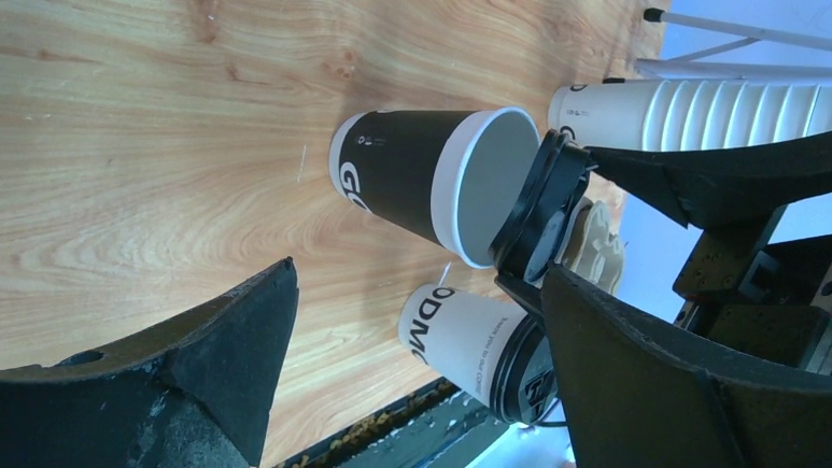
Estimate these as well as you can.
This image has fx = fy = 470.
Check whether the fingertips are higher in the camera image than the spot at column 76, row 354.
yes
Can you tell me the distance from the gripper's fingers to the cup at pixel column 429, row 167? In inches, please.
4
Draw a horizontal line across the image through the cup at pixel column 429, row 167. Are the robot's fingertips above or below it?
below
